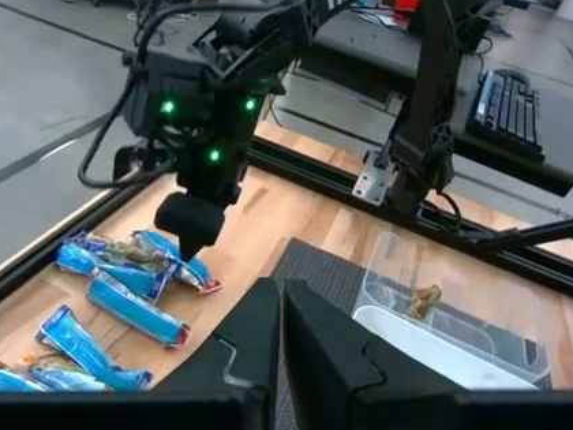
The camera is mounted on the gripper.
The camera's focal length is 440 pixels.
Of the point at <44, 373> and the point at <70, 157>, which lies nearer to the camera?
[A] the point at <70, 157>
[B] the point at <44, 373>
B
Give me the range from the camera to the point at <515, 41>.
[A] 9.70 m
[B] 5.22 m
B
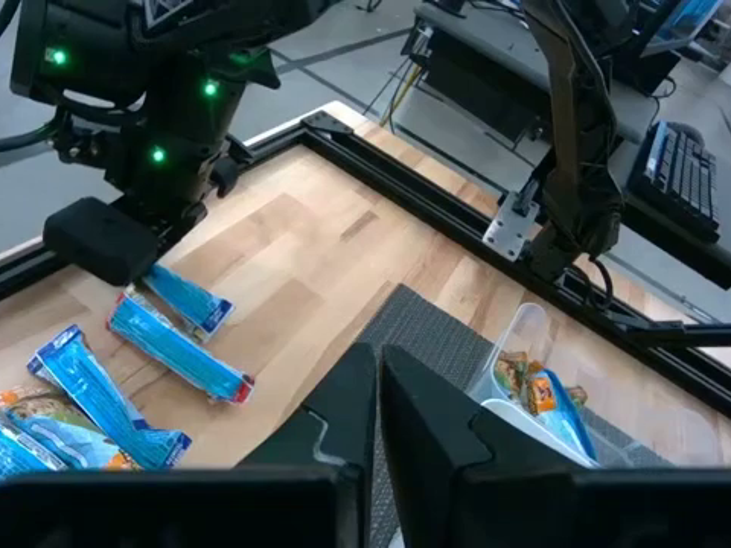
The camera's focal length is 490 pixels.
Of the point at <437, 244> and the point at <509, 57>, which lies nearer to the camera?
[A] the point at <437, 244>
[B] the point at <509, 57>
A
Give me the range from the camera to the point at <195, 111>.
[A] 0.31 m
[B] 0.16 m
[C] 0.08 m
A
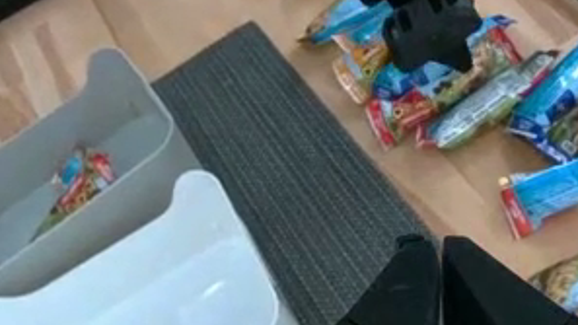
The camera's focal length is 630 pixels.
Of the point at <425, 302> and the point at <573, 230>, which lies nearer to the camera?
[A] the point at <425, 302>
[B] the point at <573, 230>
A
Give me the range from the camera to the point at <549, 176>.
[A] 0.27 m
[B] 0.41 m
B
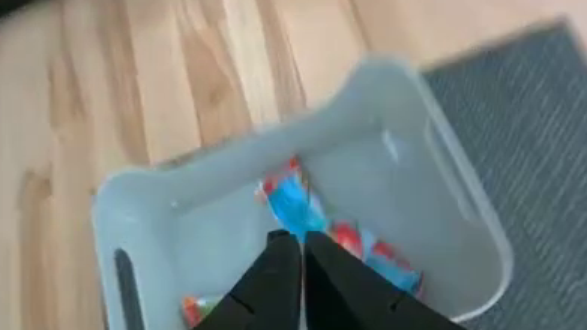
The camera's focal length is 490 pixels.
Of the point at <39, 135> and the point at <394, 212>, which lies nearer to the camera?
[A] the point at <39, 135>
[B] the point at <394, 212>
B
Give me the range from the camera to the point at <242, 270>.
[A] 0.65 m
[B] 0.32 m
B
